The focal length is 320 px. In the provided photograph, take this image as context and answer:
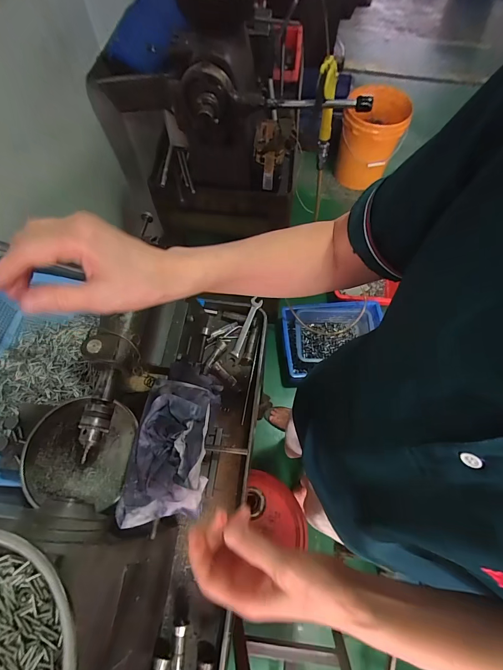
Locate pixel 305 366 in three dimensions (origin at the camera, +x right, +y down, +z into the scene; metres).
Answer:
(0.217, 0.138, 1.309)

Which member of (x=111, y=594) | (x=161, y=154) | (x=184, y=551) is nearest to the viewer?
(x=111, y=594)

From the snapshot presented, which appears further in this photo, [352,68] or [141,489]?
[352,68]

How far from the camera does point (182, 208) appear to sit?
0.89m

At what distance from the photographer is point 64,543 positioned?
29.5 cm

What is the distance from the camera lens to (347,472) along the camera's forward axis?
0.32 meters

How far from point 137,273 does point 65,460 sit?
0.31 metres

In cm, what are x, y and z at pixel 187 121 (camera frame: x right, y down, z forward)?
(-12.7, -41.7, 66.6)

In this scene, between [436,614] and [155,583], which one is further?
[155,583]

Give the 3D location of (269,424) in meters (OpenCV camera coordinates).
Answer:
(0.068, 0.360, 1.253)

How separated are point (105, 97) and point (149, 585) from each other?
47.69 inches

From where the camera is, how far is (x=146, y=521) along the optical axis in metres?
0.35

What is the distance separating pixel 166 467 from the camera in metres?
0.35

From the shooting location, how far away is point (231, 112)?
64.1 cm

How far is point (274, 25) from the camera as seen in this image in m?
0.81

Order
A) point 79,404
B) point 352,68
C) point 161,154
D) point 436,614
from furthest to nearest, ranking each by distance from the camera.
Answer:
point 352,68
point 161,154
point 79,404
point 436,614

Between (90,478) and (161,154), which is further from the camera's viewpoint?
(161,154)

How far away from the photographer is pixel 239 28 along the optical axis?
2.310ft

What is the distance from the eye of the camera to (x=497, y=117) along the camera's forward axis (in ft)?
0.59

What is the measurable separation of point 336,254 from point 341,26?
2.47 meters

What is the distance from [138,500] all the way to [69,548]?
75 mm

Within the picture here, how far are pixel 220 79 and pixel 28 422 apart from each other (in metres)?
0.66

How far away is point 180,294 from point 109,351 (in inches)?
7.46
